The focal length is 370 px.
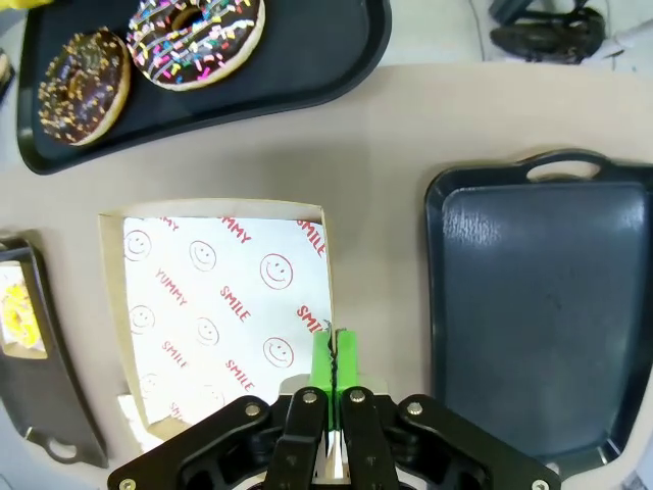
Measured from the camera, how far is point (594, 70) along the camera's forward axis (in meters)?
0.279

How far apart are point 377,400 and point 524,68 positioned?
1.120 ft

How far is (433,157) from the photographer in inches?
12.74

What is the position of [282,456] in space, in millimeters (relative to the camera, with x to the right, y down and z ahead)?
(-11, 48, 78)

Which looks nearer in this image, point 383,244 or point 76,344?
point 383,244

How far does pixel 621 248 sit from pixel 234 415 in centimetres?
40.9

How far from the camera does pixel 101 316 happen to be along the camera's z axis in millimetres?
409

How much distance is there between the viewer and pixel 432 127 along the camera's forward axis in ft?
1.043

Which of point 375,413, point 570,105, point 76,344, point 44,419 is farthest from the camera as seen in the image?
point 44,419

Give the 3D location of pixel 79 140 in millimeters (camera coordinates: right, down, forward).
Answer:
(-270, -123, 326)

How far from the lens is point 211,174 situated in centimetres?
35.3

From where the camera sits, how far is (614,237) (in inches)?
12.17

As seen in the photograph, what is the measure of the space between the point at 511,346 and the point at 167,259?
33.6 centimetres

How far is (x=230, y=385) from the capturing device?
0.183m

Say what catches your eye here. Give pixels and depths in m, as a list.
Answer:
- paper-lined cardboard box [219,307]: 0.176 m

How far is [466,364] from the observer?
356 mm

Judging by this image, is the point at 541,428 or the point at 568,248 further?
the point at 541,428

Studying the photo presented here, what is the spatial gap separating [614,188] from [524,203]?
4.48 inches
